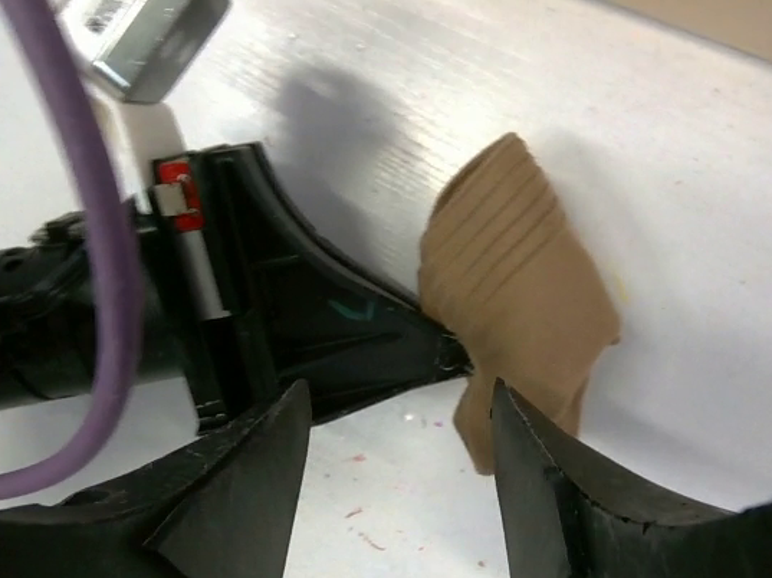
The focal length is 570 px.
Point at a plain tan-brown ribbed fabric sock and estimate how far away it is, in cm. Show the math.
Location: (511, 281)
Opposite edges: (447, 327), (591, 261)
Apparent size = sqrt((591 - 447)^2 + (327 - 261)^2) = 158 px
Physical size ≈ 5.7 cm
Depth = focal length * physical size / apparent size = 570 * 5.7 / 158 = 20.6 cm
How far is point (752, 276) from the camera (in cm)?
21.8
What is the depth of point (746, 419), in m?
0.22
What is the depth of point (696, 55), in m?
0.21
